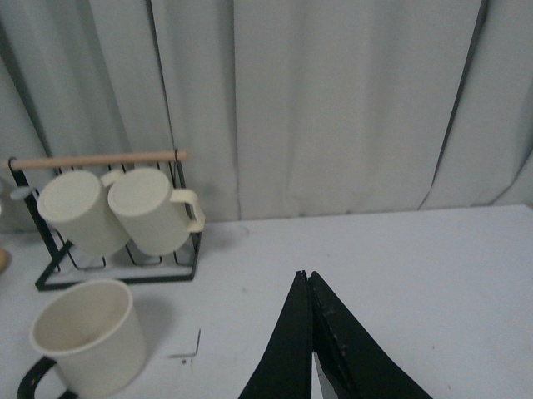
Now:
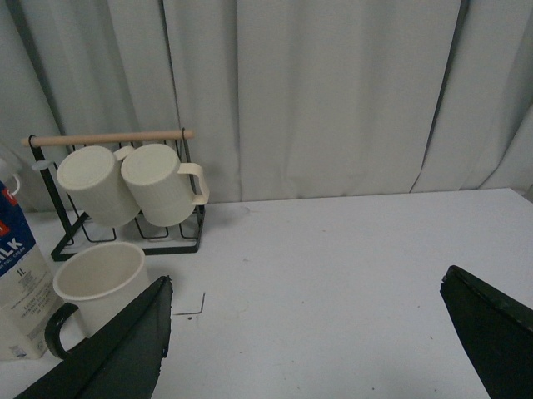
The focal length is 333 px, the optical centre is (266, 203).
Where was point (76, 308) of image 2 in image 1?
[54, 363]
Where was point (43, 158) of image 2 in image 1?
[26, 181]
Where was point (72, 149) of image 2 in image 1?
[58, 171]
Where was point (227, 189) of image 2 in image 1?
[225, 208]
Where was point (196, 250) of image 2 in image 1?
[191, 278]
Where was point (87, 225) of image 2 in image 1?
[74, 252]
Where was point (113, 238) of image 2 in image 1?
[103, 266]
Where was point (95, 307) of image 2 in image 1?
[76, 362]
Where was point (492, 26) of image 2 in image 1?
[513, 36]
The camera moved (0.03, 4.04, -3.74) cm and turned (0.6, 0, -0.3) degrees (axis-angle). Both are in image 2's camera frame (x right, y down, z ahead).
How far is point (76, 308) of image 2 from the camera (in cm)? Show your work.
Match in image 1: (54, 363)
Lens distortion: small
Without the rotation = (54, 363) rotated by (-0.6, 0, 0.3) degrees = (52, 366)
Shift in y = 366 − 308 = 58 px
Pixels from centre = 366 − 203 = 163 px
Depth = (focal length × move down − pixels from centre × move ahead) ÷ shift = (333 × 4.04 − 163 × (-3.74)) ÷ 58 = (1345.32 − (-609.62)) ÷ 58 = 1954.94 ÷ 58 = 33.7 cm
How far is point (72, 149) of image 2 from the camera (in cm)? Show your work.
Match in image 1: (58, 171)
Lens distortion: small
Without the rotation = (58, 171) rotated by (-0.6, 0, 0.3) degrees = (58, 173)
Shift in y = 173 − 149 = 24 px
Pixels from centre = 173 − 203 = -30 px
Depth = (focal length × move down − pixels from centre × move ahead) ÷ shift = (333 × 4.04 − (-30) × (-3.74)) ÷ 24 = (1345.32 − 112.2) ÷ 24 = 1233.12 ÷ 24 = 51.4 cm
